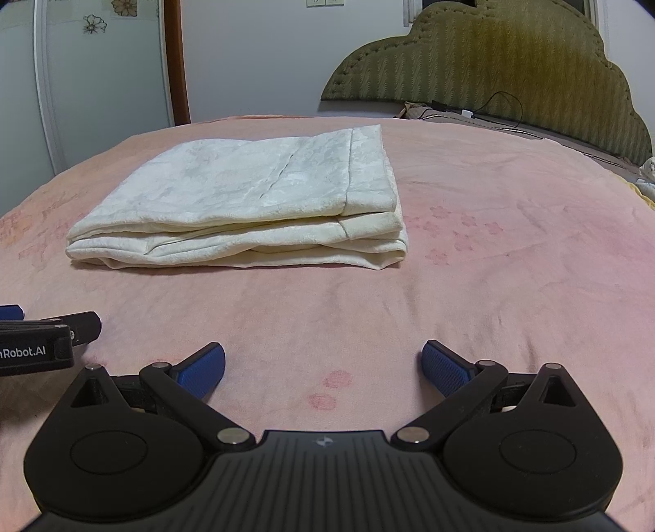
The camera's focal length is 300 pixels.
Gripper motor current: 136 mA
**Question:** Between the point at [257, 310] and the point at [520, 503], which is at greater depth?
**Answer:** Out of the point at [257, 310] and the point at [520, 503], the one further from the camera is the point at [257, 310].

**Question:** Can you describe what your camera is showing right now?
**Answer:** I see a folded white cloth lying on a bed with a pink cover and an olive-green headboard, with black gripper parts in the foreground.

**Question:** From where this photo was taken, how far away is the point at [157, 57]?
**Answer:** Looking through the camera, the point at [157, 57] is about 109.7 centimeters away.

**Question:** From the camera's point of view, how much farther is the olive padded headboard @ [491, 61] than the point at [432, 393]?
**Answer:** The range offset of the olive padded headboard @ [491, 61] beyond the point at [432, 393] is 89.0 centimeters.

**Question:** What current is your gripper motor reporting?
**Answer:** 136 mA

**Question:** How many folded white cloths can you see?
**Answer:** Just one

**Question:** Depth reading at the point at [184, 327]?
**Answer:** The point at [184, 327] lies at roughly 16.3 centimeters from the camera.

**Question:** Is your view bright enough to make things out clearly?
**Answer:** Yes, it's well lit

